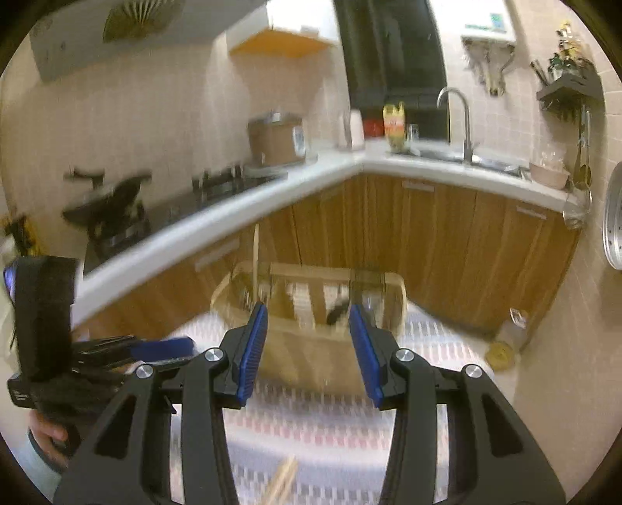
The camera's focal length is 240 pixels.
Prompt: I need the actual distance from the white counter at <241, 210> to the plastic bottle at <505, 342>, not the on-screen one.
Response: 1298 millimetres or so.

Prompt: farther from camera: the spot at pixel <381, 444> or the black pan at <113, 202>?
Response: The black pan at <113, 202> is further away.

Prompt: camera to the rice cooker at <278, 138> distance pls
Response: Somewhere near 966 millimetres.

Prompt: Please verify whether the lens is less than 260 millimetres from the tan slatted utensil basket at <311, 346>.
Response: Yes

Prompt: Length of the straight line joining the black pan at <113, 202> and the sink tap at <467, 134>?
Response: Best guess: 1553 millimetres.

